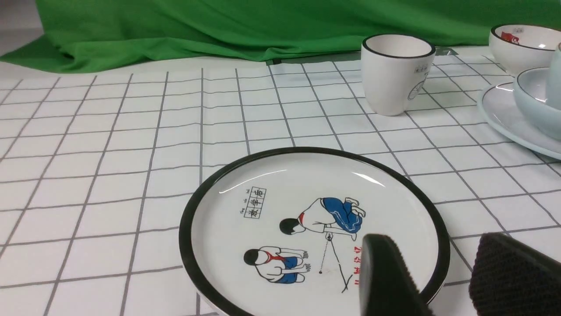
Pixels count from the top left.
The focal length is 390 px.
> As the camera sees it, how much left or right, up or down, and forward or back does the cup at (x=394, y=82) need to travel to get to the plate at (x=281, y=213)?
A) 12.2 centimeters to the right / 12.8 centimeters down / 10.7 centimeters back B) 12.2 centimeters to the right / 12.8 centimeters up / 10.7 centimeters back C) 12.2 centimeters to the left / 12.8 centimeters down / 10.7 centimeters back D) 12.2 centimeters to the left / 12.8 centimeters up / 10.7 centimeters back
C
> Is the width of the cup greater than 3 centimeters?
A) No B) Yes
B
